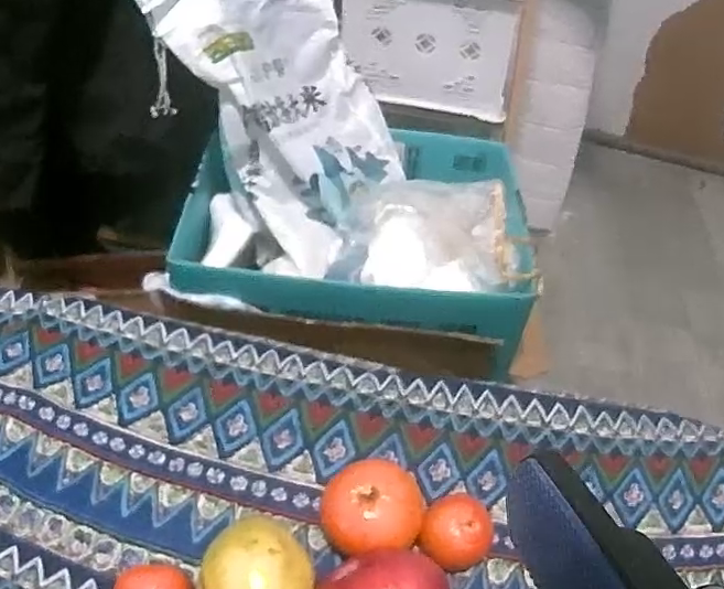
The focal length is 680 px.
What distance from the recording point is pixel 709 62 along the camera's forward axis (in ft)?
4.837

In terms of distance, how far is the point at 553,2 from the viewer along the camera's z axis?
1.035 meters

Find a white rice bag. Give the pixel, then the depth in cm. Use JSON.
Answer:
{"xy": [290, 105], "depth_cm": 68.2}

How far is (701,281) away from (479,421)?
1.019 m

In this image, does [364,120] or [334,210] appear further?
[364,120]

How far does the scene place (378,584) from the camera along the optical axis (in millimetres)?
333

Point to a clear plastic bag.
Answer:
(433, 226)

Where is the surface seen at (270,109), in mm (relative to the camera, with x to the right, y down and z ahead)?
(-85, -178, 635)

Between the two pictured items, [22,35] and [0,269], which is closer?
[22,35]

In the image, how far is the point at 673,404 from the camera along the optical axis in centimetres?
102.7

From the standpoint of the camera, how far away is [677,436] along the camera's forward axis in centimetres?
46.5

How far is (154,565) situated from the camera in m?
0.350

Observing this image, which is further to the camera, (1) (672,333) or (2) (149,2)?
(1) (672,333)

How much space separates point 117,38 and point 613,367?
2.930ft

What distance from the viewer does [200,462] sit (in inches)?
17.47

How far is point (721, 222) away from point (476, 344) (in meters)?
1.120

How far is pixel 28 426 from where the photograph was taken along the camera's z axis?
423 millimetres

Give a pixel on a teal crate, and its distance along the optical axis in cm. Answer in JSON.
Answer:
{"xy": [356, 298], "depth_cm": 61.8}

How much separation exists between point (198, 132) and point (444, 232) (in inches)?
11.86

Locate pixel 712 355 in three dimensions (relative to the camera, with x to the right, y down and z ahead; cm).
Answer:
(64.3, 11.3, 111.8)
